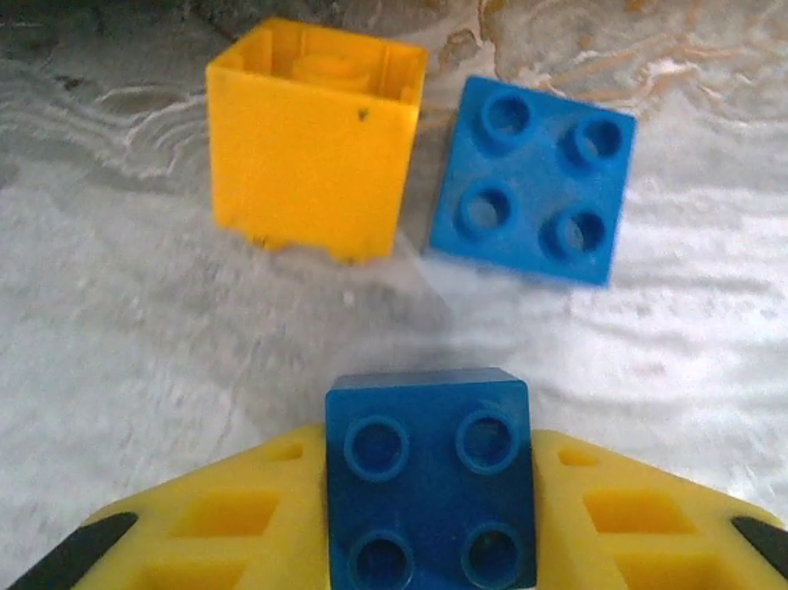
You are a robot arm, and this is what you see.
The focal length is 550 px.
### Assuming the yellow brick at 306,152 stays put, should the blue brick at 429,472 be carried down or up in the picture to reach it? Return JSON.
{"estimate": "up"}

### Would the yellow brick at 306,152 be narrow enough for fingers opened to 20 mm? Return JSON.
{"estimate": false}

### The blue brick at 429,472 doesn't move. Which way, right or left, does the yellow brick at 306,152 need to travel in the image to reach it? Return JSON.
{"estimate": "right"}

